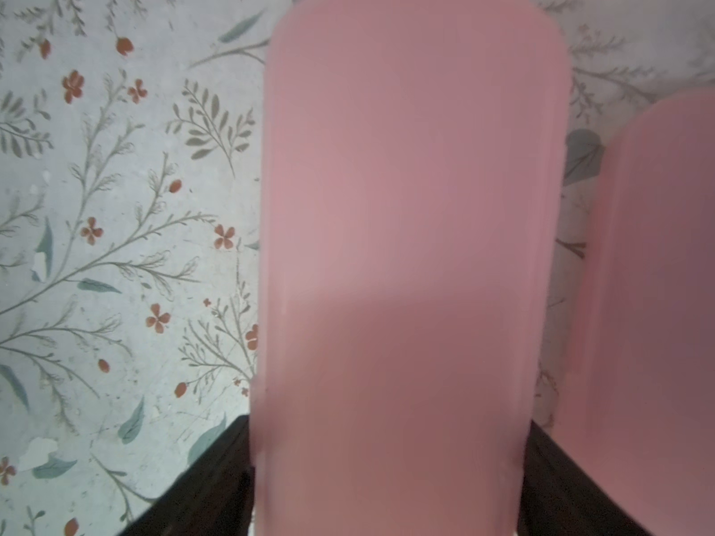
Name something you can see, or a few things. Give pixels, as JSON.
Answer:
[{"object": "pink pencil case", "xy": [402, 232]}]

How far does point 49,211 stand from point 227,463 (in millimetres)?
197

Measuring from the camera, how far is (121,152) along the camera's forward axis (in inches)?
6.86

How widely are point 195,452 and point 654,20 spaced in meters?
0.27

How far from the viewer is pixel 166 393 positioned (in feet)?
0.54

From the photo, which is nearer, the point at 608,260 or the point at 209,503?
the point at 209,503

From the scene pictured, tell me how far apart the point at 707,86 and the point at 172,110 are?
9.37 inches

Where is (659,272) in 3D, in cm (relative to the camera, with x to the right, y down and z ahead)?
(11.3, 0.2, 10.3)

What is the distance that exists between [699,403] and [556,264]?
0.218 ft

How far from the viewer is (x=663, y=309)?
102mm

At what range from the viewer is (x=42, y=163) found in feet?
0.62

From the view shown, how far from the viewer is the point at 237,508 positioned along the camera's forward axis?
0.08 m

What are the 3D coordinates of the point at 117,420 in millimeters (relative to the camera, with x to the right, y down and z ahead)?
(-127, 75, 172)

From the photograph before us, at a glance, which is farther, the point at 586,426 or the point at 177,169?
the point at 177,169

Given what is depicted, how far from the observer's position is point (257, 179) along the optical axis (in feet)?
0.50

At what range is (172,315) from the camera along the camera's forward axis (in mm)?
164

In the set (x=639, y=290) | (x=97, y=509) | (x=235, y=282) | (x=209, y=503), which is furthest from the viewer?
(x=97, y=509)

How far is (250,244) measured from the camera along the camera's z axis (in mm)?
152
